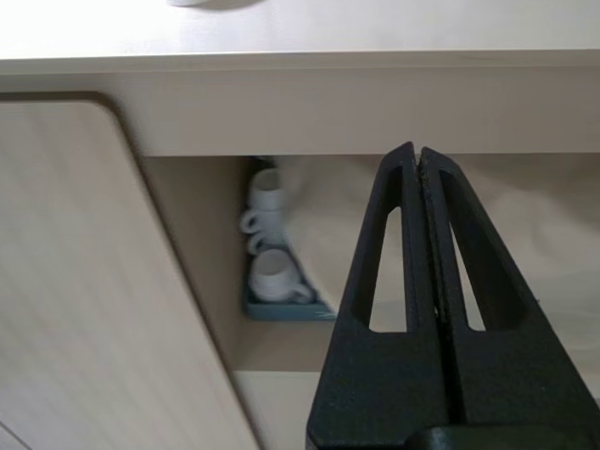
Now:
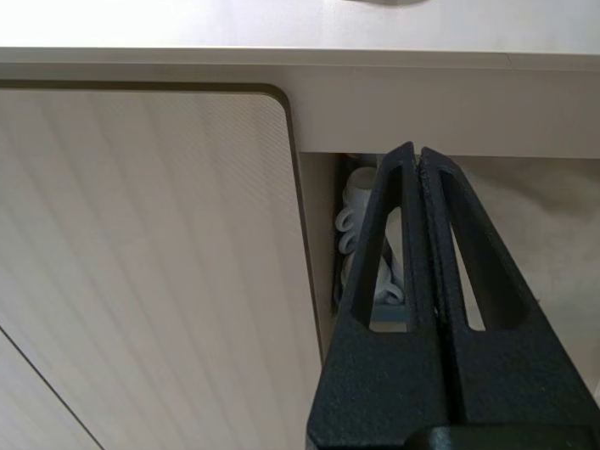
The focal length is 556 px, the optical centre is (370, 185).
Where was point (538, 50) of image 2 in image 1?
[343, 49]
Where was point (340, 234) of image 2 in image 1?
[248, 236]
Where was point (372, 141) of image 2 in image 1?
[210, 143]
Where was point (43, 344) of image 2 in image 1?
out of view
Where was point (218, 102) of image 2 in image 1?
[46, 110]
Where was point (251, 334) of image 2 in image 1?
[145, 337]
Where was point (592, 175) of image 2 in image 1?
[483, 170]
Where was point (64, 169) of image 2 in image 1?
out of view
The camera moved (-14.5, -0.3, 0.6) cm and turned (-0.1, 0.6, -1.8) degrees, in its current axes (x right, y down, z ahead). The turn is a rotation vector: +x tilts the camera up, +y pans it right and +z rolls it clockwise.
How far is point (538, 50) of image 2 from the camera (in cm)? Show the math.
In image 1: (343, 49)
Lens distortion: small
With the camera's turn undone = (343, 49) rotated by (0.1, -0.6, 1.8) degrees = (341, 47)
Disparity in x = 341 - 538 = -197 px
Pixels from centre = 341 - 370 = -29 px
Depth = (focal length * move right - pixels from centre * move ahead) / disparity = (556 * (-14.5) - (-29) * 0.6) / (-197) = (-8062 - (-17.4)) / (-197) = -8044.6 / (-197) = 40.8 cm
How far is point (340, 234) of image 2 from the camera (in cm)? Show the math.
In image 1: (248, 236)
Lens distortion: small
With the camera's turn undone = (248, 236) rotated by (0.1, -0.6, 1.8) degrees = (240, 231)
Disparity in x = 240 - 340 = -100 px
Pixels from centre = 240 - 370 = -130 px
Depth = (focal length * move right - pixels from centre * move ahead) / disparity = (556 * (-14.5) - (-130) * 0.6) / (-100) = (-8062 - (-78)) / (-100) = -7984 / (-100) = 79.8 cm
